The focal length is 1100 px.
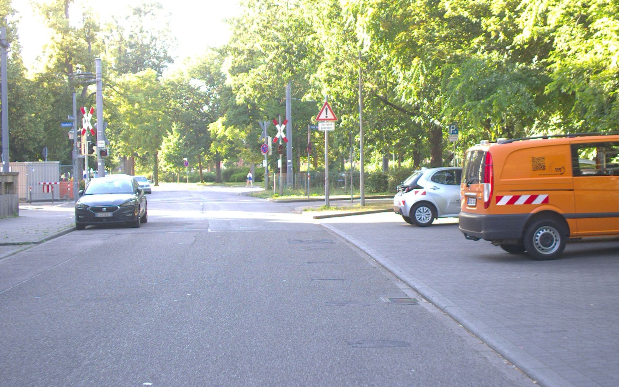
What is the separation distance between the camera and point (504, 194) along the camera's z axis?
17361 mm

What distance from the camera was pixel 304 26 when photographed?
1733 inches

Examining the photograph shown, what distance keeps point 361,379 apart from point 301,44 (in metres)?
36.4

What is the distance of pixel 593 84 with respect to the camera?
2156 centimetres

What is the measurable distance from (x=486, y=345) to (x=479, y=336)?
62cm

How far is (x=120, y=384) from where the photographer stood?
8.05 metres

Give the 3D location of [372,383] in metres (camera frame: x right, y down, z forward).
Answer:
(0.48, 1.42, 8.14)

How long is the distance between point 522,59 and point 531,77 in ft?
7.18

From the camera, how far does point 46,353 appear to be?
376 inches

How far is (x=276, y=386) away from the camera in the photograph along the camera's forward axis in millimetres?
7996

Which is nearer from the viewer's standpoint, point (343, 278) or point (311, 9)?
point (343, 278)

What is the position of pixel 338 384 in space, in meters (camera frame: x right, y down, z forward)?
(0.23, 1.42, 8.09)

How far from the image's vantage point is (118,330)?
11.0 metres

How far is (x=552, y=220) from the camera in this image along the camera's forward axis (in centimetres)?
1743

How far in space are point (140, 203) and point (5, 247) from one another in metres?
7.50

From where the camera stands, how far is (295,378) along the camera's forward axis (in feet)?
27.3

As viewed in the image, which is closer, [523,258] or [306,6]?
[523,258]

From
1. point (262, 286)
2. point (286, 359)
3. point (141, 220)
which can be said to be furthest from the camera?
point (141, 220)

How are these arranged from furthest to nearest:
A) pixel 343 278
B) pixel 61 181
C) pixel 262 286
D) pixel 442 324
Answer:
pixel 61 181, pixel 343 278, pixel 262 286, pixel 442 324

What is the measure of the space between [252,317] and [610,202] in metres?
7.88

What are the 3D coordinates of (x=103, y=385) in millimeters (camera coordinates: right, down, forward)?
(-1481, 1412, 8025)

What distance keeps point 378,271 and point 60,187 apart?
42139mm
